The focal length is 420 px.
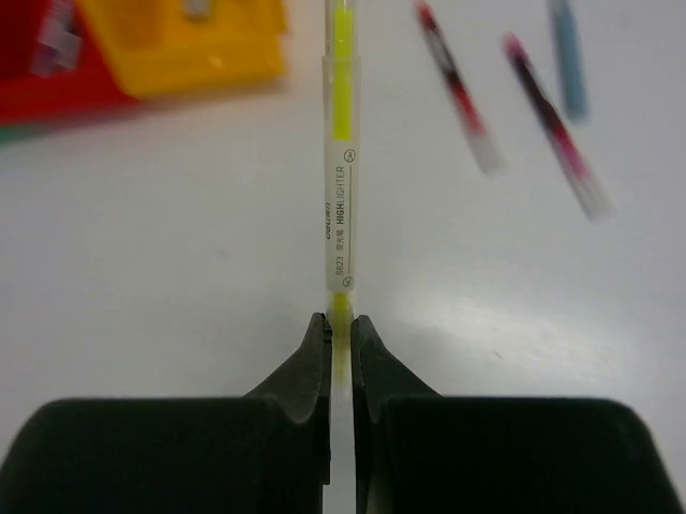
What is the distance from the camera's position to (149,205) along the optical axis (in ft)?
1.037

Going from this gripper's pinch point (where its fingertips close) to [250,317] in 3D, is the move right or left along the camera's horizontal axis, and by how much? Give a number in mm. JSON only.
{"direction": "left", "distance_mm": 65}

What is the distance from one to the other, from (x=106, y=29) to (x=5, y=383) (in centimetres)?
26.3

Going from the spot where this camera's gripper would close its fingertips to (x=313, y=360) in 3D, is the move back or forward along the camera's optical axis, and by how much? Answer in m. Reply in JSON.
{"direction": "back", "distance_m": 0.049}

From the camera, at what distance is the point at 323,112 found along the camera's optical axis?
1.009 feet

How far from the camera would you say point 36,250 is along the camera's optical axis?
0.324 m

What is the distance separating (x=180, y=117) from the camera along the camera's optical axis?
1.072 ft

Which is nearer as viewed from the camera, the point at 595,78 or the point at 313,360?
the point at 313,360

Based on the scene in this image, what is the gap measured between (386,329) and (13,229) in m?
0.305

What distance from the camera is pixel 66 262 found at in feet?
1.045

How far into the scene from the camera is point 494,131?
28.4 cm

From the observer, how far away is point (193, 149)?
319mm

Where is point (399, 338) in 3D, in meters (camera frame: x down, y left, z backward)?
(0.050, -0.032, -0.268)

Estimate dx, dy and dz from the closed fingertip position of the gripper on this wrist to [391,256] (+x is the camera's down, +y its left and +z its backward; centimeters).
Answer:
(-2.6, -3.1, -13.0)

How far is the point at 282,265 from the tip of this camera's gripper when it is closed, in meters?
0.149

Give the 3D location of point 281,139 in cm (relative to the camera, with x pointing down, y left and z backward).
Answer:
(-8.8, 4.9, -30.9)

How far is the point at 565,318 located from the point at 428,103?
169mm

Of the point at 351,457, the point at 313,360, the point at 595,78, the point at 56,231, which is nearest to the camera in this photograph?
the point at 313,360

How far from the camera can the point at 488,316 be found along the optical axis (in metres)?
0.262

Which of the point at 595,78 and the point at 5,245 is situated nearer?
the point at 595,78

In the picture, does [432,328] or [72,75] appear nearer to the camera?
[432,328]

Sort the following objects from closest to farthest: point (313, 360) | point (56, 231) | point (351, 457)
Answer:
point (313, 360) < point (351, 457) < point (56, 231)

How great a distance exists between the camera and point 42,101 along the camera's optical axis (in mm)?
313

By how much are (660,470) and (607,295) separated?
0.848 feet

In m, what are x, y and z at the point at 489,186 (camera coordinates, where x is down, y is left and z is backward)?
(-0.048, -0.093, -0.277)

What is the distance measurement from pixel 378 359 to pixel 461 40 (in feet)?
0.921

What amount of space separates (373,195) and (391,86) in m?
0.083
